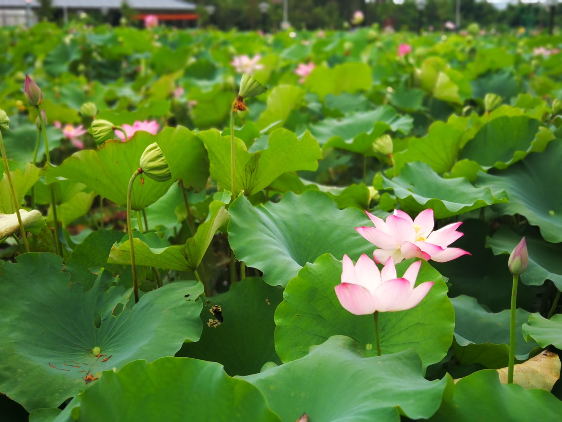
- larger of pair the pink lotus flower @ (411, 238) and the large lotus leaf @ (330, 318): The large lotus leaf
